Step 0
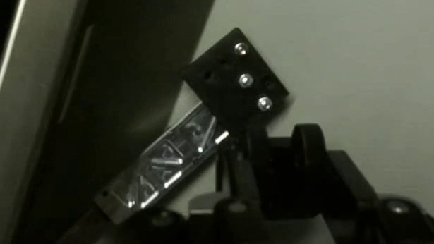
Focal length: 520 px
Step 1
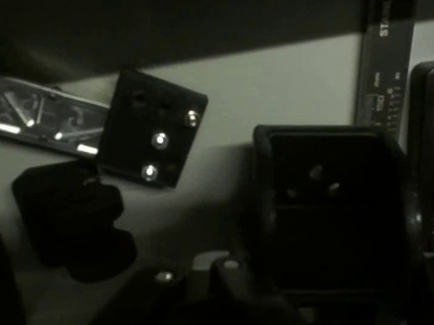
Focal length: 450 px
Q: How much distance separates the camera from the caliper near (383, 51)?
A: 15.4 centimetres
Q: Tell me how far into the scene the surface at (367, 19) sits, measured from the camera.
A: 15.2 centimetres
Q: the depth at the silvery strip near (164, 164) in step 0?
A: 22.4 centimetres
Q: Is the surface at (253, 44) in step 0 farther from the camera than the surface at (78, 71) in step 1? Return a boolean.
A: true
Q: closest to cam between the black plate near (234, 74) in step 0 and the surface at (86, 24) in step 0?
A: the surface at (86, 24) in step 0
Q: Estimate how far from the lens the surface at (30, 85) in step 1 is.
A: 15.6 centimetres
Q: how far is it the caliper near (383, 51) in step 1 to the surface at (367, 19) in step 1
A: 1.2 centimetres
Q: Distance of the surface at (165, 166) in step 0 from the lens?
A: 22.4 centimetres
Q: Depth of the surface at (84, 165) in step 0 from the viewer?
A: 22.9 centimetres
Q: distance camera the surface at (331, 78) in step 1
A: 16.2 centimetres
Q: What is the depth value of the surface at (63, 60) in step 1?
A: 15.8 centimetres
